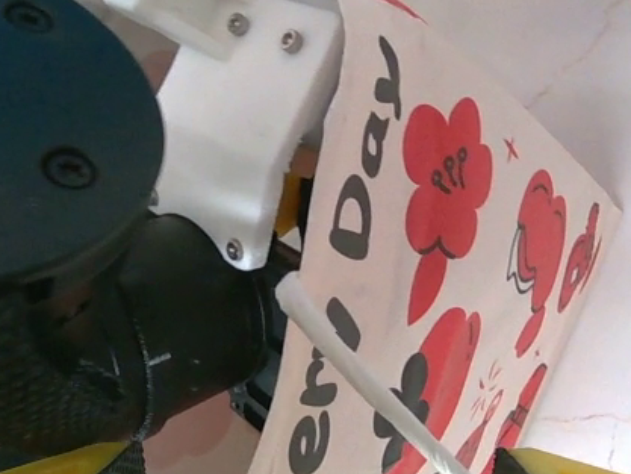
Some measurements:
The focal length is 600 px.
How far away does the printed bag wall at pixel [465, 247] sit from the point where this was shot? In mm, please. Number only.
172
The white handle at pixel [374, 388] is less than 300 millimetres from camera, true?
Yes.
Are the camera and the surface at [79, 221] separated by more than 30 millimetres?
Yes.
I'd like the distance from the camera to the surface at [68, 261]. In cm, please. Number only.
6.3
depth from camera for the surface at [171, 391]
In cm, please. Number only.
14.6
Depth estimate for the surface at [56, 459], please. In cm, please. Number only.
8.0
